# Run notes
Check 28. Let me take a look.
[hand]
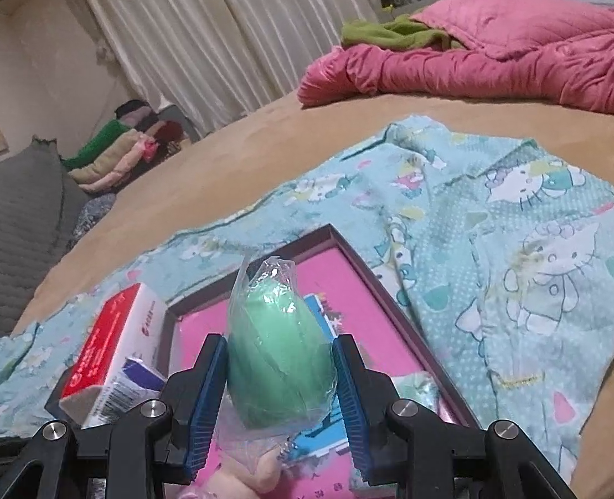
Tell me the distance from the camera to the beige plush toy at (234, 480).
roughly 16.8 cm
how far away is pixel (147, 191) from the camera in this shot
roughly 126.4 cm
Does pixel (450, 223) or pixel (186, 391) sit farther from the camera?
pixel (450, 223)
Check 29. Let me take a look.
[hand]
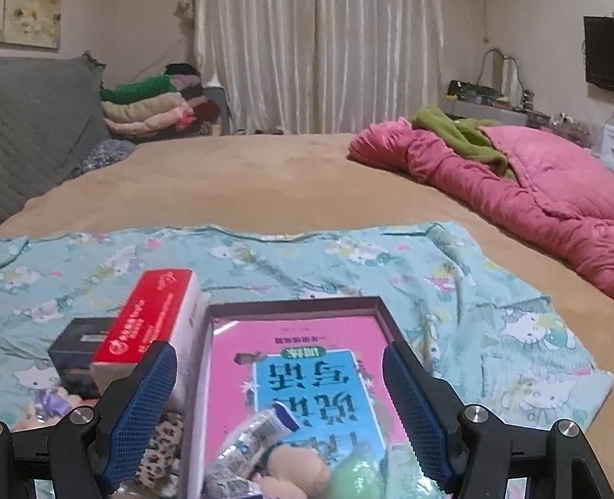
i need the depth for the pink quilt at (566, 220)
roughly 57.0 cm
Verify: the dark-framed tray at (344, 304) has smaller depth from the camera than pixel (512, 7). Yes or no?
yes
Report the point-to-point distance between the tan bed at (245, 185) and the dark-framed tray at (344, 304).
roughly 62.4 cm
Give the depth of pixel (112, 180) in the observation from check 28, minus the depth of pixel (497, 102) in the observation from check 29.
-54.4 cm
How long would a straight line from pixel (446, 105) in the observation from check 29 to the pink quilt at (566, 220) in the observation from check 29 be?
roughly 277.0 cm
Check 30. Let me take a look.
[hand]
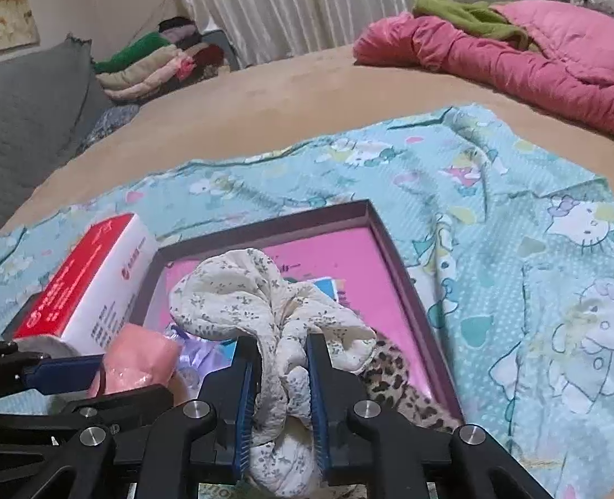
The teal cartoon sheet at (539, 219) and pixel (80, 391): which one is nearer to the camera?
pixel (80, 391)
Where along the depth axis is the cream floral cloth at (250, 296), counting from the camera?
roughly 12.2 cm
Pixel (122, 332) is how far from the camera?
roughly 16.2 cm
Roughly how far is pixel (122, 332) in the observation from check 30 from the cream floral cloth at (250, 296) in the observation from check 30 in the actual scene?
roughly 9.3 cm
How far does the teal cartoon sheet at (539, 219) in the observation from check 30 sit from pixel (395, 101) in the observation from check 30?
roughly 45.8 cm
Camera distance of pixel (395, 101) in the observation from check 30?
roughly 63.9 cm
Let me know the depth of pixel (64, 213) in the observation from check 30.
roughly 60.1 cm
